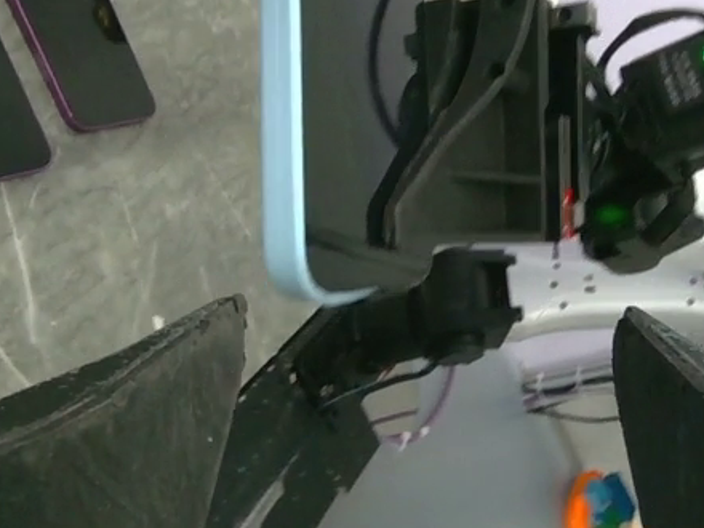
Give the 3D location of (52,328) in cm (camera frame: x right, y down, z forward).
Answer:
(-16.1, 3.5, 40.5)

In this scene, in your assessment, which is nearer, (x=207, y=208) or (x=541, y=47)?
(x=541, y=47)

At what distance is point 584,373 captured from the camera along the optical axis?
0.849 meters

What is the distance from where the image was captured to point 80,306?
42.2 cm

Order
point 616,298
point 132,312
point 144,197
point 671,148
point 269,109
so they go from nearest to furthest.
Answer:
point 269,109
point 671,148
point 132,312
point 144,197
point 616,298

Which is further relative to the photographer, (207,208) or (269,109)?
(207,208)

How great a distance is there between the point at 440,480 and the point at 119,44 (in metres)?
0.471

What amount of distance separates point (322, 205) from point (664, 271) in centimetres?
39.8

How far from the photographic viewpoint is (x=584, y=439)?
0.994 meters

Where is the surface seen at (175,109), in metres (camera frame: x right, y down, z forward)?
(-0.126, -0.113, 0.524)

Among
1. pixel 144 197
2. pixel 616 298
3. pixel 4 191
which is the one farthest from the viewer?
pixel 616 298

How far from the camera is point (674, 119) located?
299 millimetres

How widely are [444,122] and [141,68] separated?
34.0cm

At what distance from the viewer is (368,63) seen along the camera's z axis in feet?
0.702

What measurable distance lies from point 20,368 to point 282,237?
26.2 cm

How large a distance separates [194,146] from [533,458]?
586 millimetres

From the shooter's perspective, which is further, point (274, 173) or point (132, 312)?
point (132, 312)

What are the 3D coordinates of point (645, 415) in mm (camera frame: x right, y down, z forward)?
(52, 27, 118)

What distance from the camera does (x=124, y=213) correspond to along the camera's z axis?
46.3 centimetres

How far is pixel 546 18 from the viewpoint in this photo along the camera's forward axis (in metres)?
0.257

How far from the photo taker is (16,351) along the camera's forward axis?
38.6 cm

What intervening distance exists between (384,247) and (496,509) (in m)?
0.619

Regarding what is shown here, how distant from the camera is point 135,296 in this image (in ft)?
1.489
